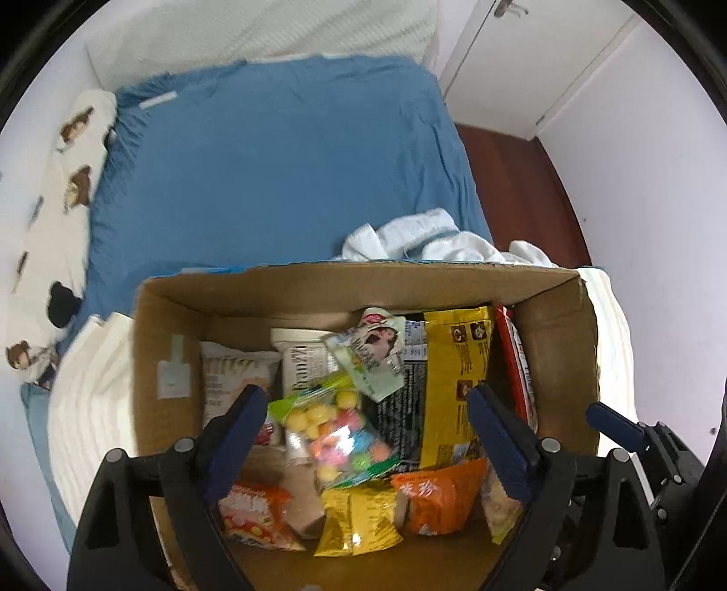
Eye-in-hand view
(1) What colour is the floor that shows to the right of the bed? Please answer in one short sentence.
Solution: The floor is dark reddish brown.
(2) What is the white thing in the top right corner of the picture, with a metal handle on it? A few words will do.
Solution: A white door
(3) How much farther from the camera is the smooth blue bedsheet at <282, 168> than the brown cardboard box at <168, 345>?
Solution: 49.1 cm
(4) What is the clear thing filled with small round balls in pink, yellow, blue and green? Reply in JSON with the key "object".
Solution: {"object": "clear packet of colourful round balls, probably sweets"}
